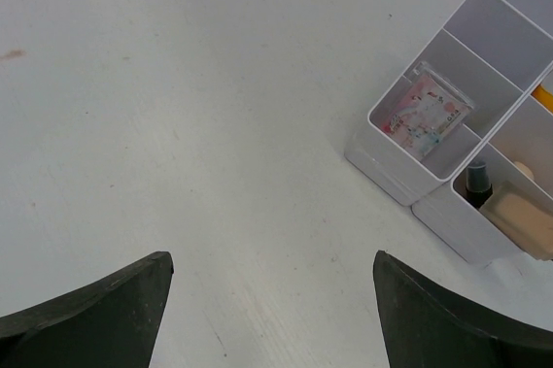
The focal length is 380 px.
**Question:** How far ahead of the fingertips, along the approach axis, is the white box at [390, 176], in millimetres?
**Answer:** 193

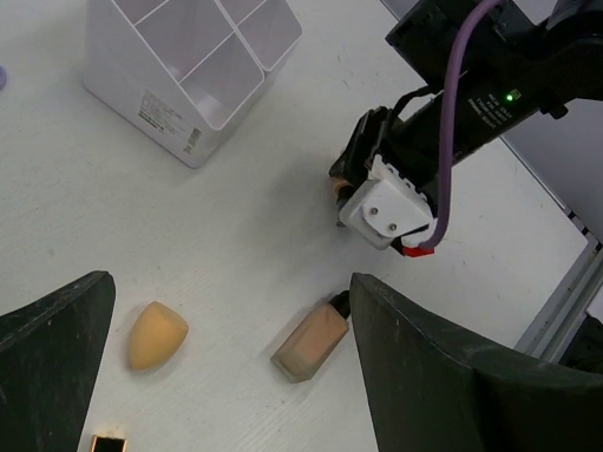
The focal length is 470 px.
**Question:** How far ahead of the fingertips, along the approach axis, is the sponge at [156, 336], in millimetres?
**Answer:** 79

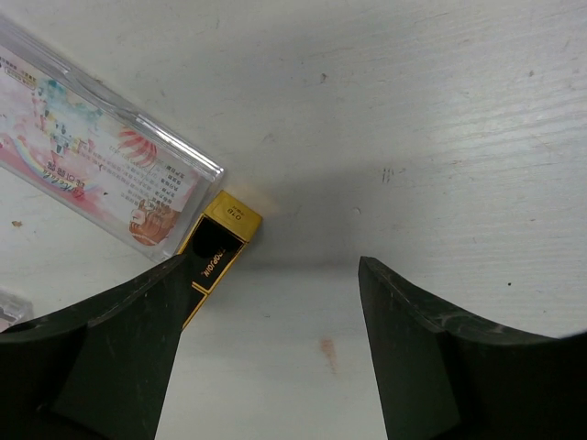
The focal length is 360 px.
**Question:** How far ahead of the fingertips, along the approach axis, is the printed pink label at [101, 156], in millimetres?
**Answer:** 35

